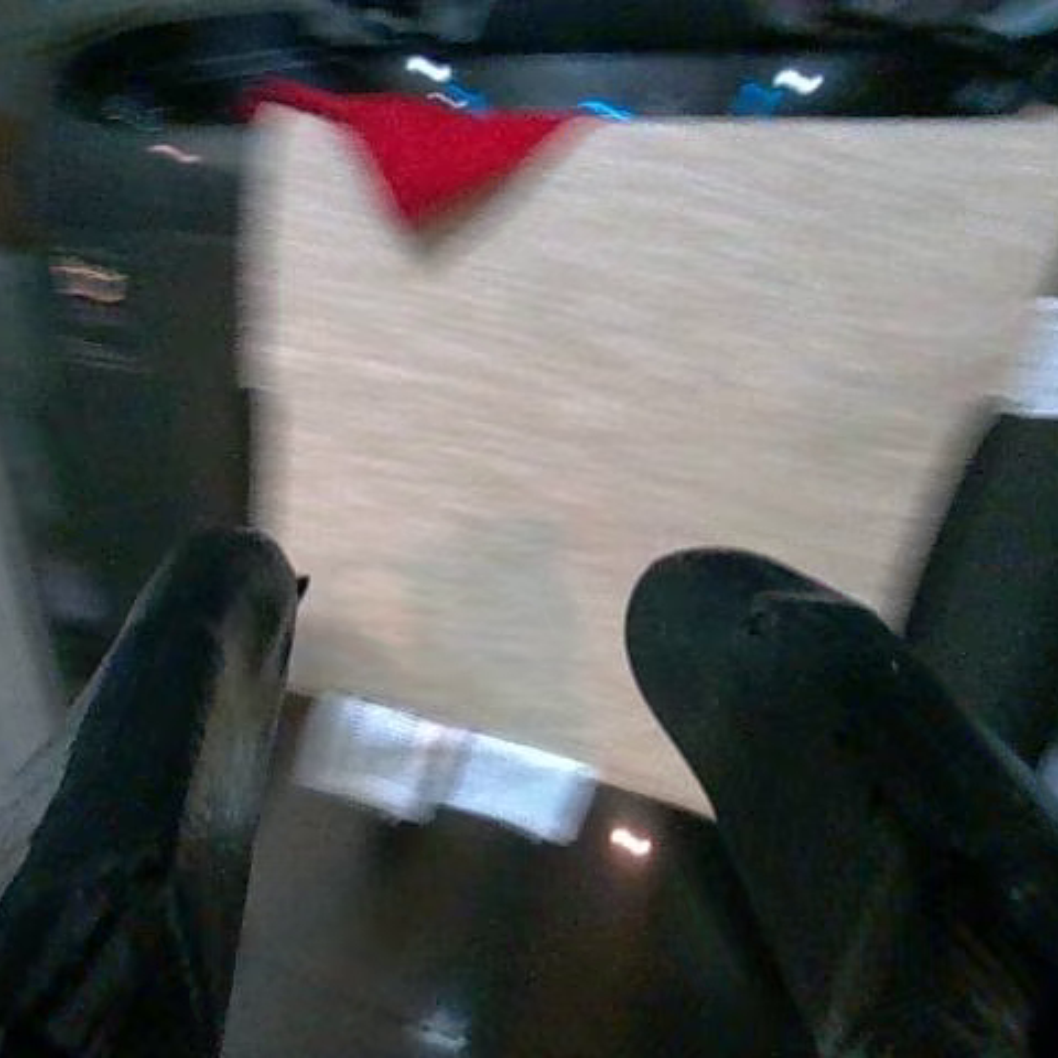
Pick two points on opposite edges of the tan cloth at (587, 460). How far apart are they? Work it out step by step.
Physical span ≈ 25.0 cm
Edges: (263, 458), (955, 464)
Apparent span = sqrt((955 - 263)^2 + (464 - 458)^2) = 692 px
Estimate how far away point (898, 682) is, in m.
0.068
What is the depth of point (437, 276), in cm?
31.5
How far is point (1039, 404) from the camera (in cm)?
24.7
